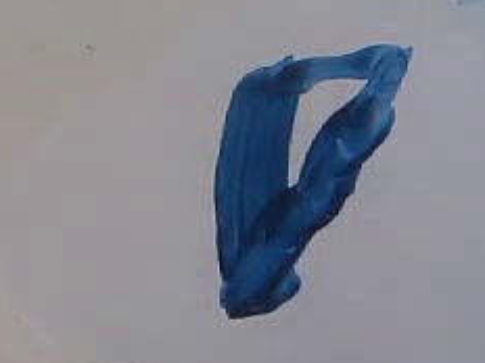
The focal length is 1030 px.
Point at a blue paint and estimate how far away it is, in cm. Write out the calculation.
Pixel: (270, 218)
Opposite edges: (217, 156), (353, 191)
Apparent size = sqrt((353 - 217)**2 + (191 - 156)**2) = 140 px
Real size ~ 5.5 cm
Depth = focal length * real size / apparent size = 1030 * 5.5 / 140 = 40.5 cm
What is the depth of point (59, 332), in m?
0.383
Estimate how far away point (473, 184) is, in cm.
38.1
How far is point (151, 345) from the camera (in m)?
0.371
